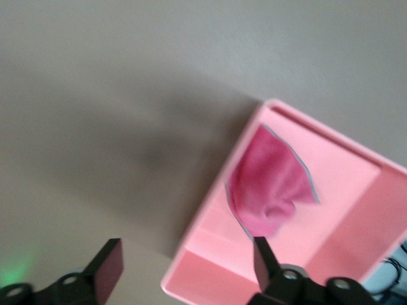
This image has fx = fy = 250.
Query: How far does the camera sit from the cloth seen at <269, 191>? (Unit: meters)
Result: I'd say 0.378 meters.
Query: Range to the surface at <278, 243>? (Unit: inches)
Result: About 17.1 inches from the camera.
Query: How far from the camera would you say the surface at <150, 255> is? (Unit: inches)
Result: Roughly 18.5 inches from the viewpoint.
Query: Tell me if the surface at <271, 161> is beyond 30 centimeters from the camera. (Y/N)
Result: Y.
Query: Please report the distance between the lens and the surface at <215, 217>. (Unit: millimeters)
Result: Depth: 429 millimeters.
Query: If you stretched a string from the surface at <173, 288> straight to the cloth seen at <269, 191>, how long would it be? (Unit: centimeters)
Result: Looks like 21.1 centimeters.
